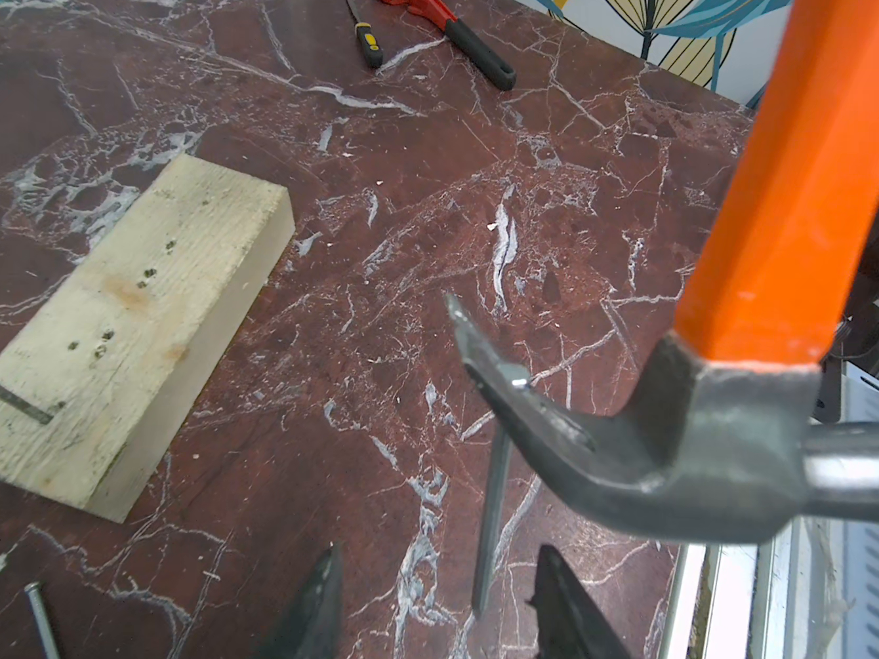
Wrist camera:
What's the range from the camera to the loose nail at <46, 643>? In millimetres, please. -> 196 millimeters
What's the range from the camera to the slanted nail at <13, 400>? In millimetres, please. -> 186 millimeters
I need to point straight at the loose nail at <46, 643>. How much left/right, how much up/down? In millimetres, please. -> left: 174 millimeters, down: 124 millimeters
Lateral offset, tool tip to the slanted nail at <13, 400>? In millimetres, please. -> left: 179 millimeters
